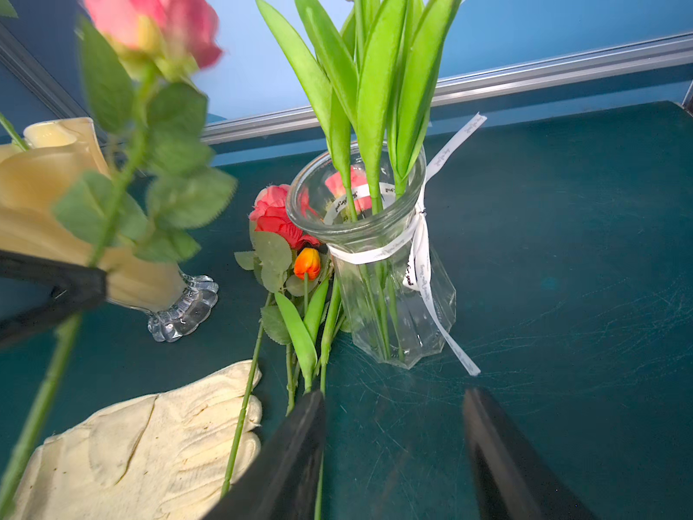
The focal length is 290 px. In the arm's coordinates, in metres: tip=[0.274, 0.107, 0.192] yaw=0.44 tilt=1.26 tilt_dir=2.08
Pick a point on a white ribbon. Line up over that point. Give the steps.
White ribbon: pixel (415, 233)
Where the gripper would land: (444, 498)
Gap right in the picture ≈ 0.010 m (as if seen from straight overhead; perspective puts the point's pixel left of the landing spot)
Gap up in the picture ≈ 0.122 m
Picture right, in the arm's axes = (cos(yaw), sin(yaw)) = (cos(0.44), sin(0.44)) = (0.905, 0.426)
Picture up, in the arm's axes = (-sin(yaw), cos(yaw)) = (-0.426, 0.905)
Move = gap right × picture right + gap up × picture up = 0.010 × (0.905, 0.426) + 0.122 × (-0.426, 0.905) = (-0.043, 0.115) m
New position = tip + move = (0.274, 0.107) + (-0.043, 0.115) = (0.231, 0.222) m
Distance to move = √((-0.043)² + 0.115²) = 0.123 m
Lined up before moving (within 0.02 m)? 0.123 ≥ 0.02, so no
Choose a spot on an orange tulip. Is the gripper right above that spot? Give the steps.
Orange tulip: pixel (308, 262)
Where the gripper would land: (444, 498)
Gap right in the picture ≈ -0.144 m
Gap up in the picture ≈ 0.223 m
Picture right, in the arm's axes = (cos(yaw), sin(yaw)) = (cos(0.44), sin(0.44)) = (0.905, 0.426)
Picture up, in the arm's axes = (-sin(yaw), cos(yaw)) = (-0.426, 0.905)
Move = gap right × picture right + gap up × picture up = -0.144 × (0.905, 0.426) + 0.223 × (-0.426, 0.905) = (-0.225, 0.140) m
New position = tip + move = (0.274, 0.107) + (-0.225, 0.140) = (0.049, 0.247) m
Distance to move = √((-0.225)² + 0.140²) = 0.265 m
Lined up (within 0.02 m)? 0.265 ≥ 0.02, so no
